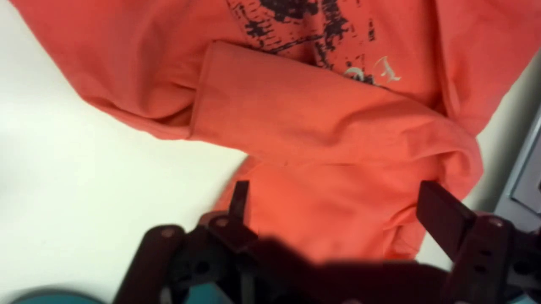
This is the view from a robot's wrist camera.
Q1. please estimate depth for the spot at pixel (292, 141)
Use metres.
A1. 0.253

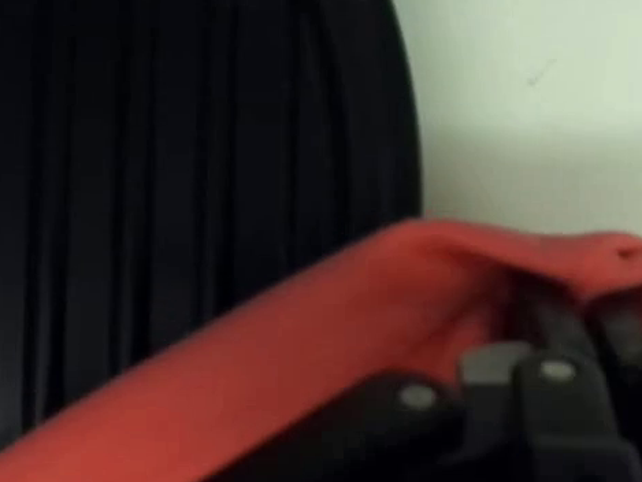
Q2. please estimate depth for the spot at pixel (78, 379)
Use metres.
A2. 0.217

